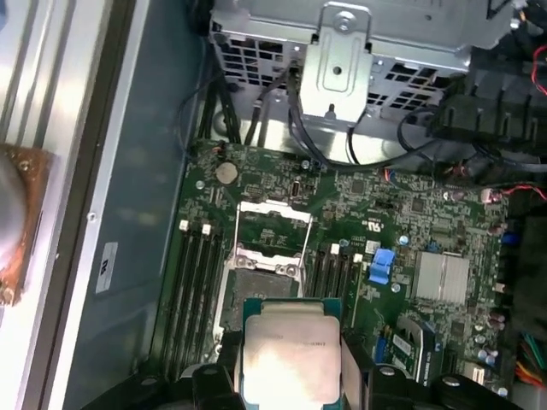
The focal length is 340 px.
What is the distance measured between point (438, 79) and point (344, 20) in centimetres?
8.7

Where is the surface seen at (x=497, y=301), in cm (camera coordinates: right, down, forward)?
(20.6, 8.5, 30.6)

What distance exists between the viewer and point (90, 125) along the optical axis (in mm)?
170

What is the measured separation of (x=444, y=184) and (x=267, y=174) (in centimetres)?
16.5

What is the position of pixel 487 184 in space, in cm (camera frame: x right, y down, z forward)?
(20.2, -2.2, 31.5)

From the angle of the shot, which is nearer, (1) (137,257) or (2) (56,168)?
(1) (137,257)

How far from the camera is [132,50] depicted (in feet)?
0.570

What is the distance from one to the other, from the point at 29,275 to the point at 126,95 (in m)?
0.262

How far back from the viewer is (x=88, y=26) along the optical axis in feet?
1.159

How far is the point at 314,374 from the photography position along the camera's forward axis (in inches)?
5.77

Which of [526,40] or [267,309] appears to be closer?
[267,309]

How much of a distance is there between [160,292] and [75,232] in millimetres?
161

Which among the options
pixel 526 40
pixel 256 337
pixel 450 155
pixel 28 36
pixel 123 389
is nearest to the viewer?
pixel 123 389

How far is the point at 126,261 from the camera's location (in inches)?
9.11

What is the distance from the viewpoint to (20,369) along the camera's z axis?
1.065 ft

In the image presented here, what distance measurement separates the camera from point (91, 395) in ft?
0.706

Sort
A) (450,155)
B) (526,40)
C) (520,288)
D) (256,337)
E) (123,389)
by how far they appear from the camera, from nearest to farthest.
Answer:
1. (123,389)
2. (256,337)
3. (526,40)
4. (520,288)
5. (450,155)

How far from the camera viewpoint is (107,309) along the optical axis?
0.215m

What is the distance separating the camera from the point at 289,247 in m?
0.314

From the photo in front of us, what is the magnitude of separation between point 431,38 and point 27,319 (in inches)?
17.06

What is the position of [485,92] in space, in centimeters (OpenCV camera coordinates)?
(15.7, -8.5, 24.6)

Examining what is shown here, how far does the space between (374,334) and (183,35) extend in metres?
0.301

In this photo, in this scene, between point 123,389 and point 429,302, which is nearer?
point 123,389
